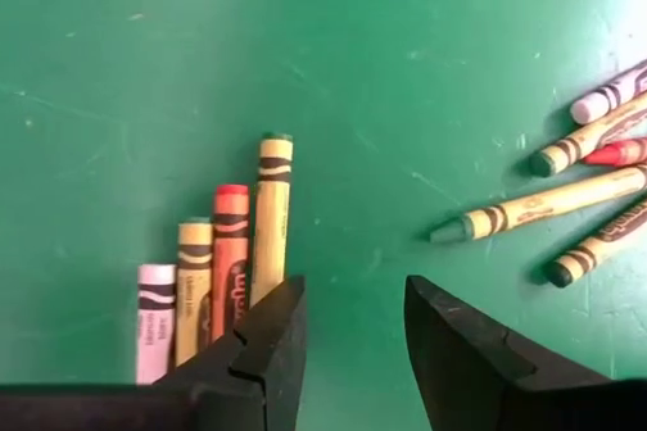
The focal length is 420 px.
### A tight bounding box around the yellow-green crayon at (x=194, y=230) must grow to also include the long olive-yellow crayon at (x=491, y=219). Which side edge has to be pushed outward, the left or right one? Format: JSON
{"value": "right"}

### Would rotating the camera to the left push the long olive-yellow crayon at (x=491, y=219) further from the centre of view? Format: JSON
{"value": "yes"}

